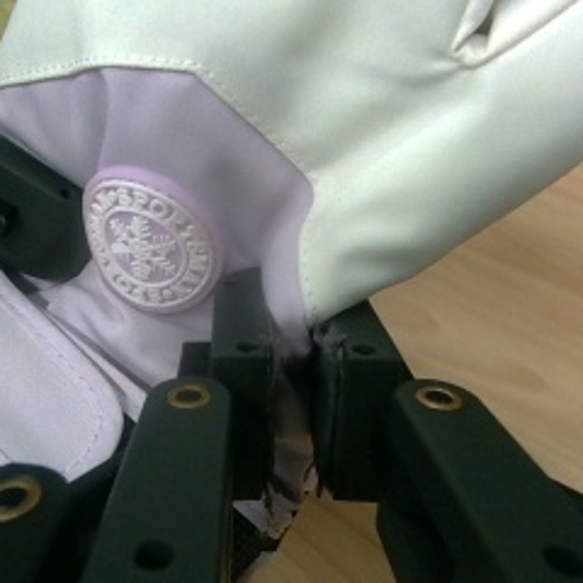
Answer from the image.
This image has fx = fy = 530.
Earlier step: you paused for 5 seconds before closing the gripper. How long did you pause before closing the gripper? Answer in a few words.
5 seconds
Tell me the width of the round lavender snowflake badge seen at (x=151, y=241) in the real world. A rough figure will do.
Around 3 centimetres
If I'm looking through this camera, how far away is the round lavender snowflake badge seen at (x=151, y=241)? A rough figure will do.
Around 9 centimetres
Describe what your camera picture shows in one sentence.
A dark gripper is pinching a white and lavender fabric item with a round raised badge, above a light wood-look surface.
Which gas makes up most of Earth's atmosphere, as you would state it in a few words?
Nitrogen gas
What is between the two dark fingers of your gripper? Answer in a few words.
Part of the fabric item
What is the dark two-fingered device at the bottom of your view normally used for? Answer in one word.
Gripping
